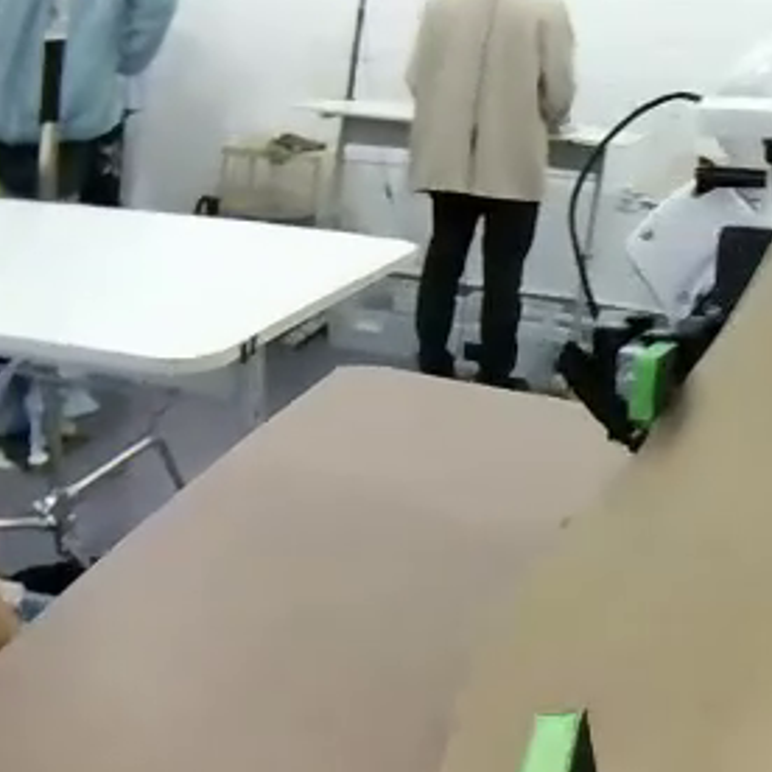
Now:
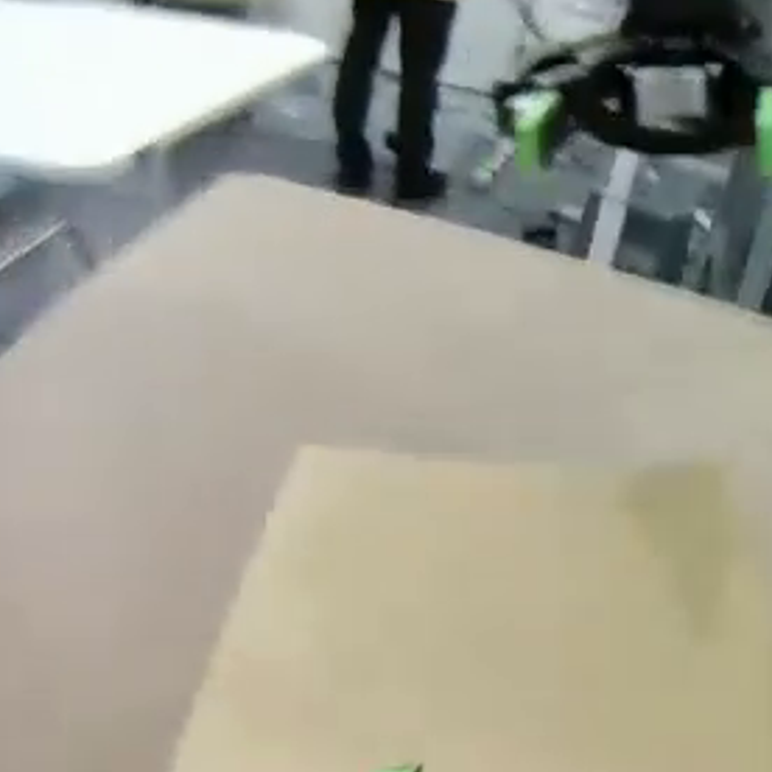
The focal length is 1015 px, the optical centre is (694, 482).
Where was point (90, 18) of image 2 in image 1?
[175, 225]
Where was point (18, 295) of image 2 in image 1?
[105, 510]
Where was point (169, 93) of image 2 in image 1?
[270, 287]
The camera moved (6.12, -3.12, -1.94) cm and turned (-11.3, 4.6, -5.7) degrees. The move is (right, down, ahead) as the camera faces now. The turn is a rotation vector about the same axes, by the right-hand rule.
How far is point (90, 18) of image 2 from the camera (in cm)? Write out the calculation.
Match in image 1: (175, 225)
Lens distortion: too large to triangulate
Estimated depth ≈ 109.1 cm
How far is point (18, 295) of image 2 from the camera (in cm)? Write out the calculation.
Match in image 1: (105, 510)
Lens distortion: too large to triangulate
Estimated depth ≈ 188.0 cm
